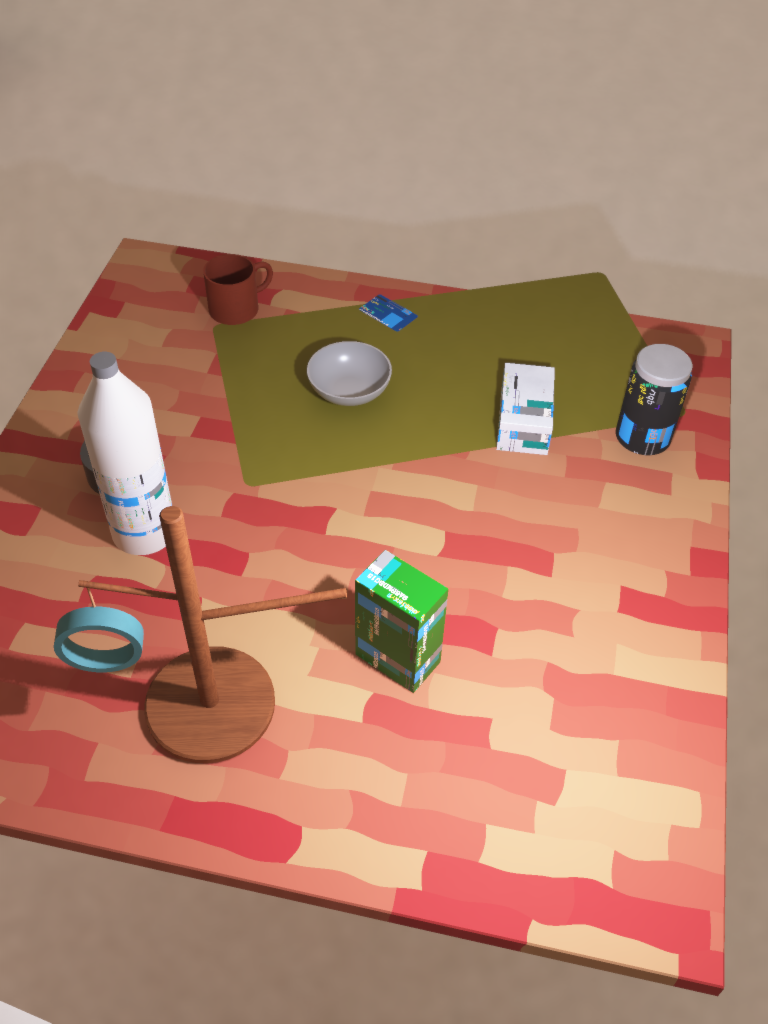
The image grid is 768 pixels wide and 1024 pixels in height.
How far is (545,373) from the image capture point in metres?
1.611

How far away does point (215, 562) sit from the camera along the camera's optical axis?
1.444 meters

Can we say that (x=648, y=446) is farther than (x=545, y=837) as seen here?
Yes

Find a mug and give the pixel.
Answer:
[233,297]

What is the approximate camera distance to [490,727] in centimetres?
129.2

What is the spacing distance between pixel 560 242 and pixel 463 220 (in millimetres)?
322

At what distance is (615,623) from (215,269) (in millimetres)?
871

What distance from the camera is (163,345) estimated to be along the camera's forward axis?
67.85 inches

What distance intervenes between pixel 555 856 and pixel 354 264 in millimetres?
2427

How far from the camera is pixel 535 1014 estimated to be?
75.64 inches

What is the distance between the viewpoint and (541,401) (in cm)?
157.2

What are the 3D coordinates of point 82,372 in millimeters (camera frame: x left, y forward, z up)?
(472, 1679, 218)

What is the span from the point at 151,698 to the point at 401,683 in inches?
11.95

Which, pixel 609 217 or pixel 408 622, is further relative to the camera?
pixel 609 217

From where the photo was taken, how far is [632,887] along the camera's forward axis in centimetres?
116.9

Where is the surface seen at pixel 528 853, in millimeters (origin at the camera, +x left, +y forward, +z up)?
(-160, 1192, -379)

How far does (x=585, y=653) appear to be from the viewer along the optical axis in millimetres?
1362

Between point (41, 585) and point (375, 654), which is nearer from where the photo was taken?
point (375, 654)
